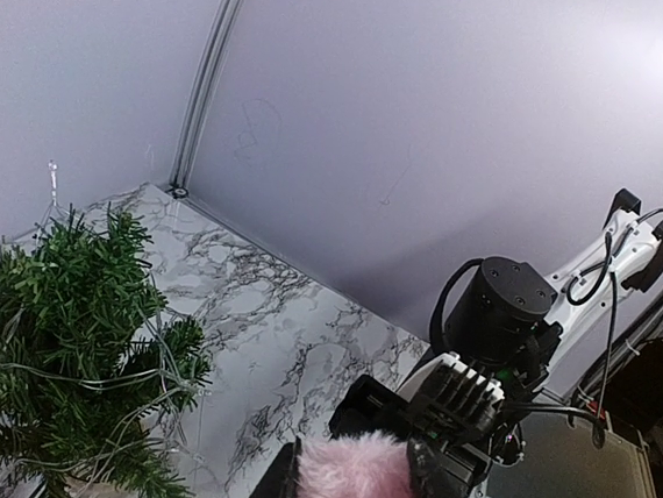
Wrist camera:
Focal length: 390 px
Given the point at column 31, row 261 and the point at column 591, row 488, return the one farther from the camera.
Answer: the point at column 591, row 488
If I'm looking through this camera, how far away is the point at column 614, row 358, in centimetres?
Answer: about 61.7 cm
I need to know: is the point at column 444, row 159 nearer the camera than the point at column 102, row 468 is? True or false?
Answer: false
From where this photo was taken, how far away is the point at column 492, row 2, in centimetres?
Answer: about 51.7 cm
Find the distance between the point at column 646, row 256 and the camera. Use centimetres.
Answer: about 32.2 cm
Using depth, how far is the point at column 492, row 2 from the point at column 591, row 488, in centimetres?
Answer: about 87.0 cm
